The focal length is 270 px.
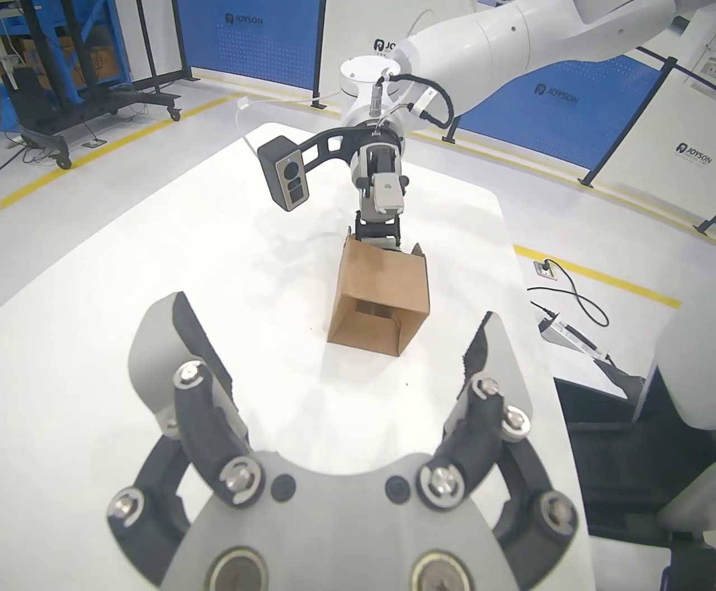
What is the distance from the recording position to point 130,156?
5.324 ft

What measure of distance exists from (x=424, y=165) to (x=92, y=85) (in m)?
2.592

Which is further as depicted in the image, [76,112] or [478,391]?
[76,112]

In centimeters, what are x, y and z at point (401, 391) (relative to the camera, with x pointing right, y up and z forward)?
(5.9, -9.0, 26.5)

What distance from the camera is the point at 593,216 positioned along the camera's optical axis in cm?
216.5

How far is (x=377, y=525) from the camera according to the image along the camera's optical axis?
5.1cm

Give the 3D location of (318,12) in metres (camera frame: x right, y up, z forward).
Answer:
(-0.209, 2.571, 2.215)

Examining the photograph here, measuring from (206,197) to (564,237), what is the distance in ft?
7.566

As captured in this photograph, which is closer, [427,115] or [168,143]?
[427,115]

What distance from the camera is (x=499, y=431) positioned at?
0.072m

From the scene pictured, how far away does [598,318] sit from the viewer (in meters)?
1.325

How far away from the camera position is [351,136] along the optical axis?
0.288m

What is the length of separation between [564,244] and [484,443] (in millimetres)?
2306

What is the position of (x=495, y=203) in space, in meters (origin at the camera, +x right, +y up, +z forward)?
(0.353, 0.222, 0.602)

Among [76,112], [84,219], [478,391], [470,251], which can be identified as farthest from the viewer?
[76,112]

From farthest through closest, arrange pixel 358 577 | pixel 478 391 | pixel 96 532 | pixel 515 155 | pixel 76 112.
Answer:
pixel 515 155, pixel 76 112, pixel 96 532, pixel 478 391, pixel 358 577

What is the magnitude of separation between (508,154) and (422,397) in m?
3.400

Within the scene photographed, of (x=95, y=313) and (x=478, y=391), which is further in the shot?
(x=95, y=313)

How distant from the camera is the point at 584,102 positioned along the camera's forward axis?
222.3cm

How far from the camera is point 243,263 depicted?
0.338 metres

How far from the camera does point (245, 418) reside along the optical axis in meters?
0.221

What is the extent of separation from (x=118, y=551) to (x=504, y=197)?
261.0cm

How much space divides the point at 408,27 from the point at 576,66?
1.497 metres
